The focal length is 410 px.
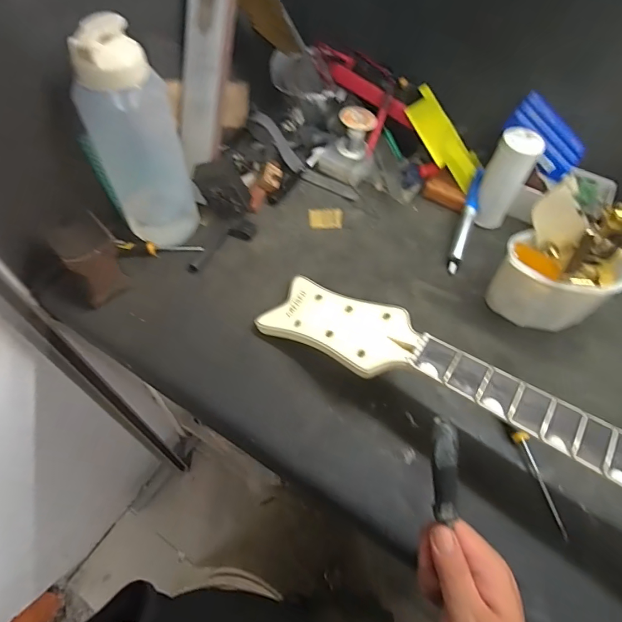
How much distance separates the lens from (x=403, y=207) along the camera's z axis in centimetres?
65.1

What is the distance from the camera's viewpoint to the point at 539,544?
16.03 inches

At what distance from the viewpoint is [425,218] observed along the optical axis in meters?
0.637

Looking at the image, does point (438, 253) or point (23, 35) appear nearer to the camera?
point (23, 35)

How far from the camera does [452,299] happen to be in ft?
1.849

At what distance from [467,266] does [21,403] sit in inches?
27.28

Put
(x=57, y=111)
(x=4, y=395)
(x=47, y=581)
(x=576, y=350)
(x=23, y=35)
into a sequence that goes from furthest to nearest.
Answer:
(x=47, y=581), (x=4, y=395), (x=576, y=350), (x=57, y=111), (x=23, y=35)

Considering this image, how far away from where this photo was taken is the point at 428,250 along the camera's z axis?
1.977 feet

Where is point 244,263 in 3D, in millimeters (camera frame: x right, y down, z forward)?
(-92, -66, 572)

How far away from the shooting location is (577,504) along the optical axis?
0.429 meters

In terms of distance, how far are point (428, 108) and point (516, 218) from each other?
215 millimetres

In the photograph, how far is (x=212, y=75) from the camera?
1.786 ft

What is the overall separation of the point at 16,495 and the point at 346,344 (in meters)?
0.672

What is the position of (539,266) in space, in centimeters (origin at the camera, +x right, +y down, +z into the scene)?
(25.6, -5.0, 46.2)

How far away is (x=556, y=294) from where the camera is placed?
1.550ft

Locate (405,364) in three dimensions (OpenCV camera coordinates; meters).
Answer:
(0.097, 0.055, 0.424)

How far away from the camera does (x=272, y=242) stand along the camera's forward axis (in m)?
0.598

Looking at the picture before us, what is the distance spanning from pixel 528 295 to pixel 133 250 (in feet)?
1.696

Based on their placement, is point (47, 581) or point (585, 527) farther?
point (47, 581)

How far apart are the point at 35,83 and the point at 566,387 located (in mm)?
682

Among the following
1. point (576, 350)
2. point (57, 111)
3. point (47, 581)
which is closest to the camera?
point (57, 111)

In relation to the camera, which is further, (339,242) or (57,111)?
(339,242)

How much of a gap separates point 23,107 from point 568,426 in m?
0.624
